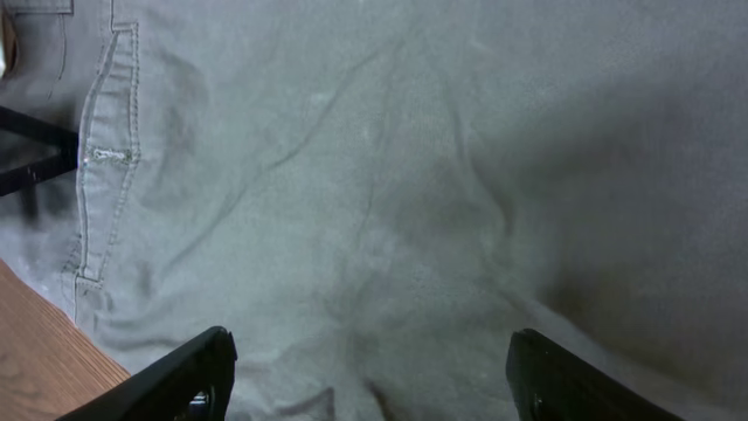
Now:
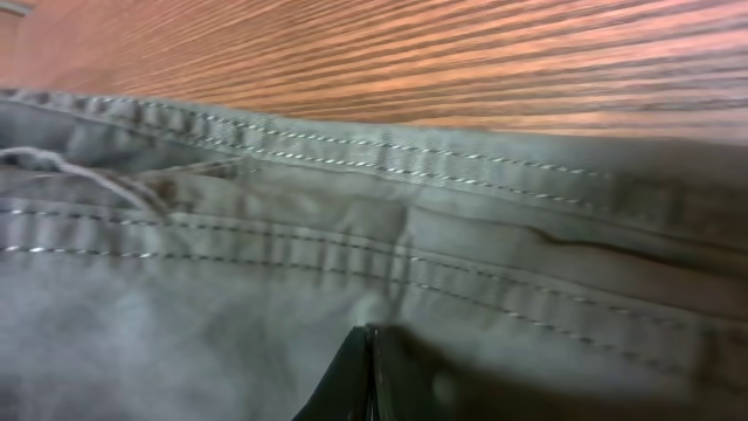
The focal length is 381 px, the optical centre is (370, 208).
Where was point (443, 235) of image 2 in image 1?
out of view
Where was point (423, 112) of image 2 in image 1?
out of view
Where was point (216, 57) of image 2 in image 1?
out of view
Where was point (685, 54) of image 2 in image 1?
out of view
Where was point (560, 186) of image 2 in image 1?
out of view
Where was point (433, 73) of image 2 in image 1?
out of view
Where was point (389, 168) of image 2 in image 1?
out of view
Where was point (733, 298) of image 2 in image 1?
out of view
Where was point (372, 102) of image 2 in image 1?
out of view
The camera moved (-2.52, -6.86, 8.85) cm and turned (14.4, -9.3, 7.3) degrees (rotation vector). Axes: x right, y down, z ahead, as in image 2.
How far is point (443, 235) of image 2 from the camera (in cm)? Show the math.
Match in image 1: out of view, so can't triangulate
Depth ≈ 10.1 cm
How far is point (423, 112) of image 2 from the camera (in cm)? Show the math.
Match in image 1: out of view, so can't triangulate
Depth ≈ 10.8 cm
